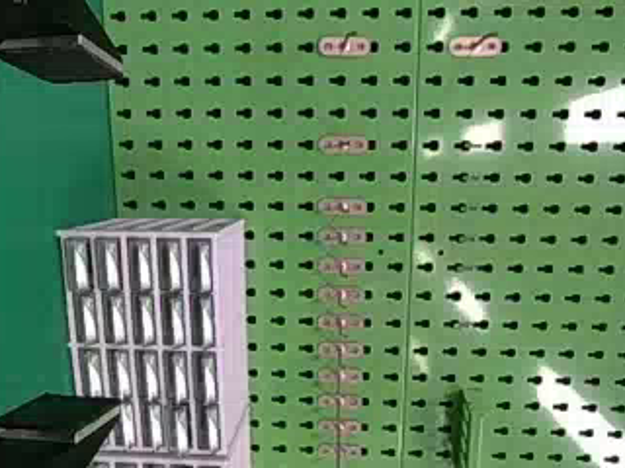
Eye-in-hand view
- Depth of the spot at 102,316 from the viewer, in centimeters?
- 59 cm.
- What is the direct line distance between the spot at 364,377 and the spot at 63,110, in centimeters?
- 64 cm.
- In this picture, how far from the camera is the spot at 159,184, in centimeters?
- 71 cm.
